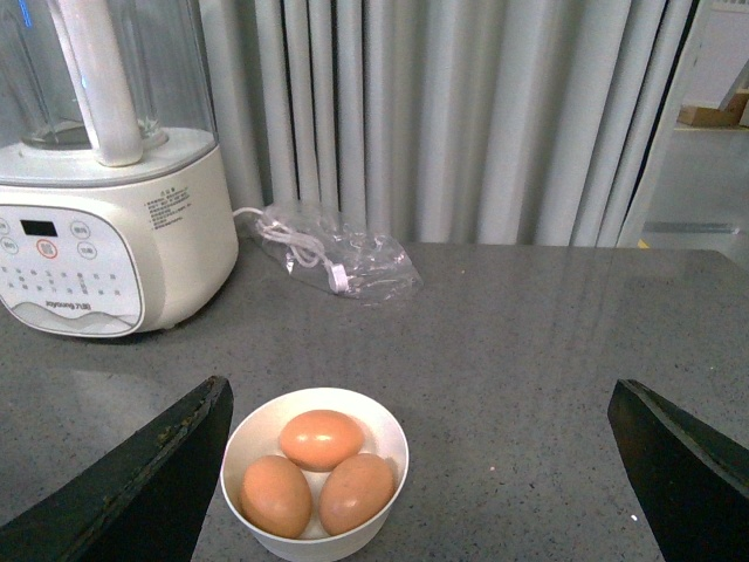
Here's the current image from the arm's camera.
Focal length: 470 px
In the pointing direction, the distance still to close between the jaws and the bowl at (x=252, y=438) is 0.15m.
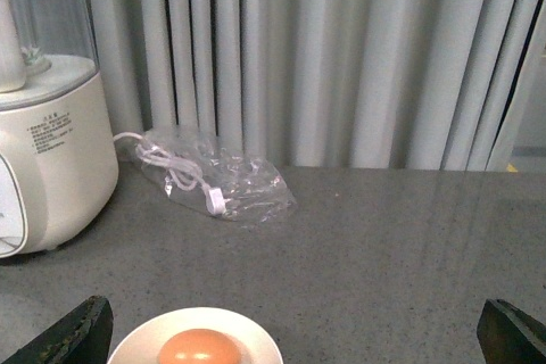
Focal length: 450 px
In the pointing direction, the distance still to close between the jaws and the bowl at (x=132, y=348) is 0.15m.
